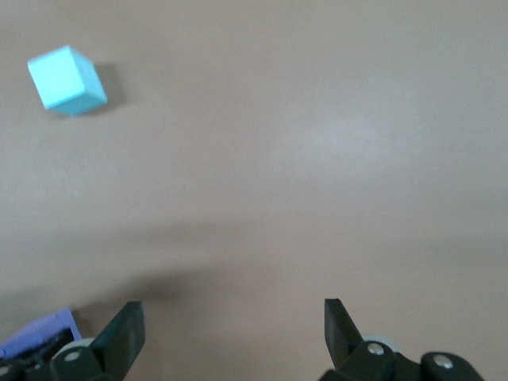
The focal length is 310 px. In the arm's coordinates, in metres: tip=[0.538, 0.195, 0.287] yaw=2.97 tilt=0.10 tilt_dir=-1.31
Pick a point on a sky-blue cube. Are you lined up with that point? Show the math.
Sky-blue cube: pixel (64, 75)
Where the gripper would land: (255, 227)
Gap right in the image: about -0.239 m
Gap up in the image: about 0.205 m
Image right, in the arm's axes = (cos(yaw), sin(yaw)) = (cos(2.97), sin(2.97)) = (-0.985, 0.171)
Image up, in the arm's axes = (-sin(yaw), cos(yaw)) = (-0.171, -0.985)
Move = gap right * image right + gap up * image up = -0.239 * (-0.985, 0.171) + 0.205 * (-0.171, -0.985) = (0.200, -0.243) m
Goal = tip + move = (0.538, 0.195) + (0.200, -0.243) = (0.738, -0.048) m
Distance to move = sqrt(0.200^2 + (-0.243)^2) = 0.315 m
Lined up (within 0.02 m)? 0.315 >= 0.02, so no
